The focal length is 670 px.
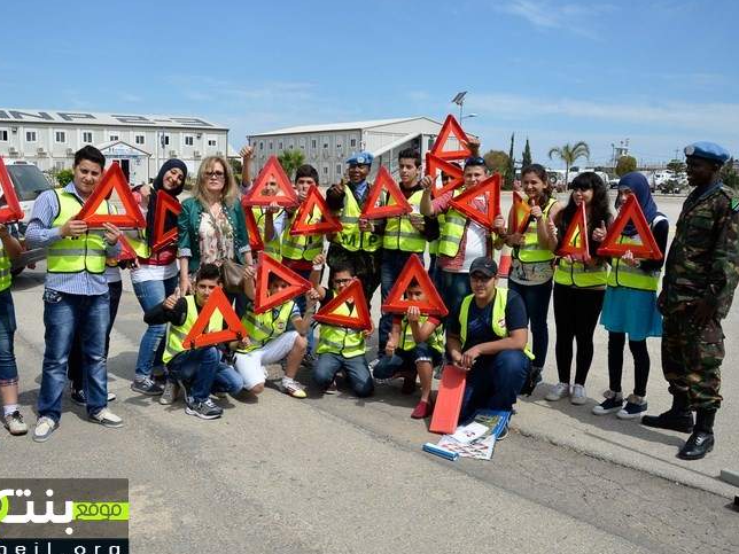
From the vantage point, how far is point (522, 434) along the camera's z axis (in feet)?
17.3

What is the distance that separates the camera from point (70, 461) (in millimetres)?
4364

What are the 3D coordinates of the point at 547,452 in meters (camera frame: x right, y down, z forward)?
(1.30, 1.28, 4.93)

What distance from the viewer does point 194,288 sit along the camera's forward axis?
18.5ft

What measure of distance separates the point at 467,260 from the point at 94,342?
3274mm

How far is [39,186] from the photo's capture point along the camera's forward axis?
11685 mm

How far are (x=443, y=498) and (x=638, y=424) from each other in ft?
7.55

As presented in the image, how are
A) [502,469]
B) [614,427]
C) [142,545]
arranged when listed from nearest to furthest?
[142,545]
[502,469]
[614,427]

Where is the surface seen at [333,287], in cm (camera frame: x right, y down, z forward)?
(-35, 10, 647)

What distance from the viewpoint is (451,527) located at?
145 inches

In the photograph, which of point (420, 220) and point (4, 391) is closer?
point (4, 391)

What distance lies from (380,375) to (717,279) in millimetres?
2853

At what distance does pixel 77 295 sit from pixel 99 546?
198 centimetres

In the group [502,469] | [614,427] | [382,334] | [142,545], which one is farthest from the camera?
[382,334]

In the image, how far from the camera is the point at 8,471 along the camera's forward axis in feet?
13.7

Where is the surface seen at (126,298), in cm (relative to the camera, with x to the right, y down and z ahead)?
(-381, 34, 1035)

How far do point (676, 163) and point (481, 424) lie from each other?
222 ft

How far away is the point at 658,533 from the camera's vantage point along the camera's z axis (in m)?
3.75

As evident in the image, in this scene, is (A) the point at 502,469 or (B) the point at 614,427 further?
(B) the point at 614,427

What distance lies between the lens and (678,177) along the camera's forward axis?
59561 millimetres

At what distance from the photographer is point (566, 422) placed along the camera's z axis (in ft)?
18.1

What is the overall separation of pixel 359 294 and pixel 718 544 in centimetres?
328
